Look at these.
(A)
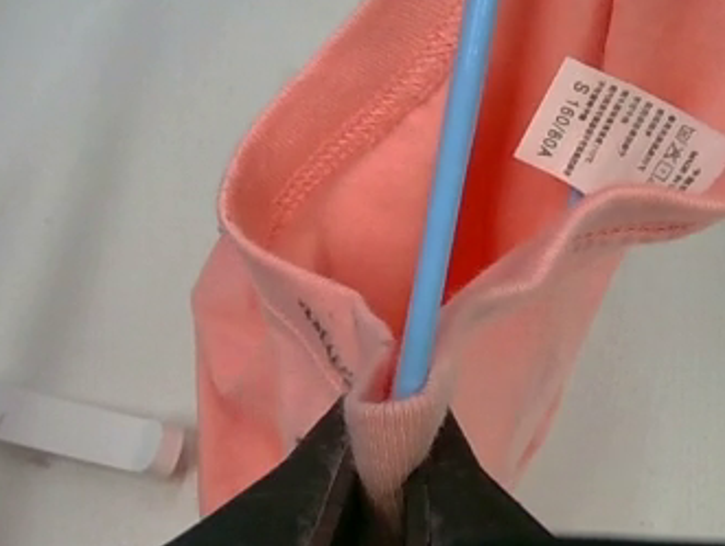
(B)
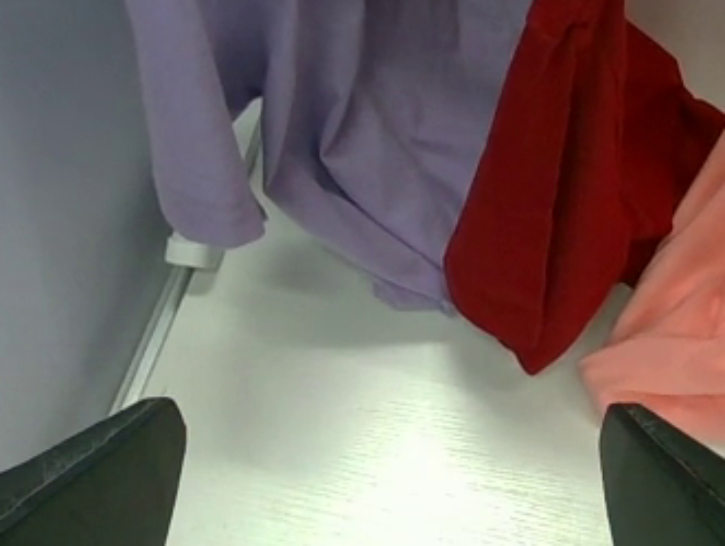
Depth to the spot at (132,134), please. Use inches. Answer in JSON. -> {"answer_in": 20.8}
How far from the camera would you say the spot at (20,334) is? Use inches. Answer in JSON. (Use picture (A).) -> {"answer_in": 19.8}
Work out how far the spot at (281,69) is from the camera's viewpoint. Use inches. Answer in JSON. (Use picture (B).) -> {"answer_in": 15.9}
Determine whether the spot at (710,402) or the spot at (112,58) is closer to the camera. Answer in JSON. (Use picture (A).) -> {"answer": "spot at (710,402)"}
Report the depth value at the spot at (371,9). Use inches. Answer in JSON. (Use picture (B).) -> {"answer_in": 18.8}
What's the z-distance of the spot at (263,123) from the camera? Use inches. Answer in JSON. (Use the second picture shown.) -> {"answer_in": 16.9}
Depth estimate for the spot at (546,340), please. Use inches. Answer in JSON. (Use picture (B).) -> {"answer_in": 17.8}
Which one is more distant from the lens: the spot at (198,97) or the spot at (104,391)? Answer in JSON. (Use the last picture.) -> {"answer": "spot at (104,391)"}
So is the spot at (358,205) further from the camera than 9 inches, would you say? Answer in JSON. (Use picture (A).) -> {"answer": false}
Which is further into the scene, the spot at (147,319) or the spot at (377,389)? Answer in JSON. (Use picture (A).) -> {"answer": "spot at (147,319)"}
